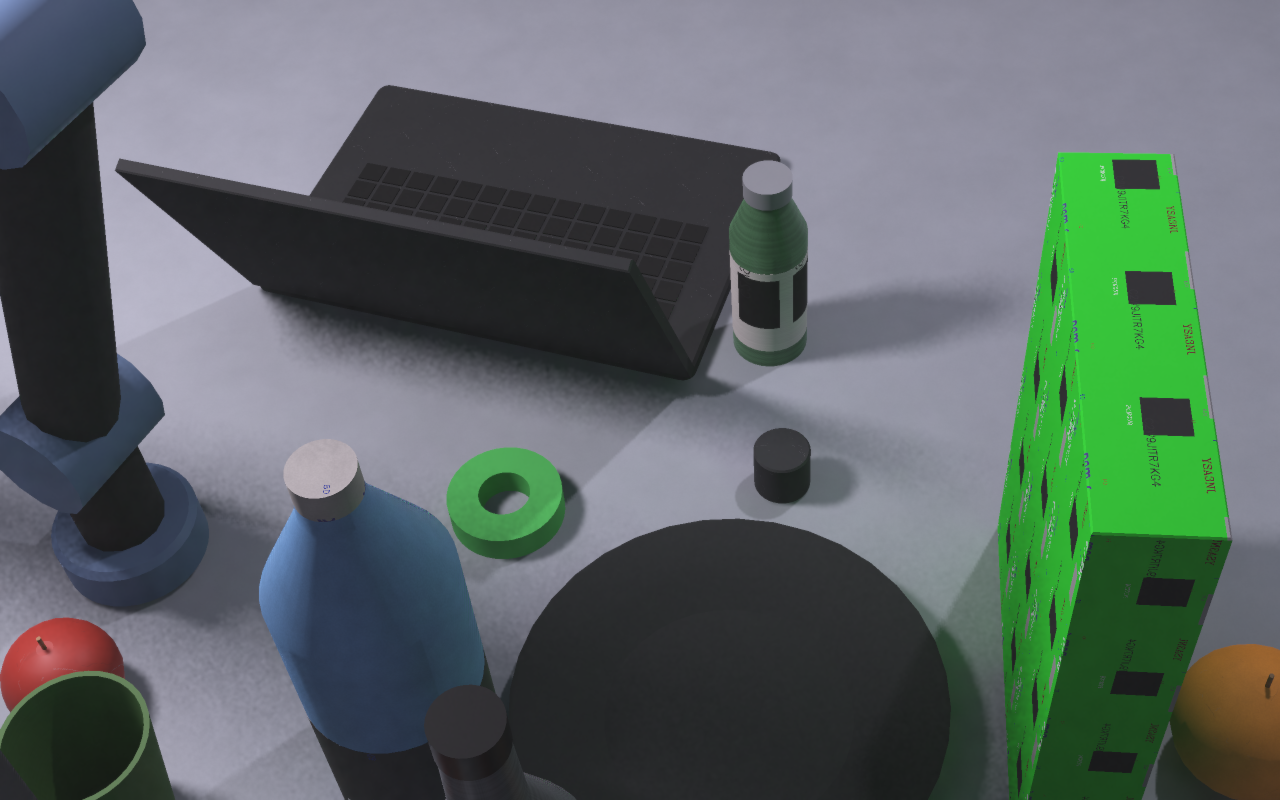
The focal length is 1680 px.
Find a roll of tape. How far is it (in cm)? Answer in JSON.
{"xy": [513, 526], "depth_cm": 100.7}
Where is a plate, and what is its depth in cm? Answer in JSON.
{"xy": [731, 674], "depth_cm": 94.9}
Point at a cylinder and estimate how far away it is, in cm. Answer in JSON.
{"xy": [782, 465], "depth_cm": 100.4}
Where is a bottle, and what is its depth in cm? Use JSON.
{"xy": [769, 268], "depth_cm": 102.8}
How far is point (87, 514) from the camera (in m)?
0.97
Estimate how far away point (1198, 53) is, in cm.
126.8
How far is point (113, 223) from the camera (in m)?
1.23
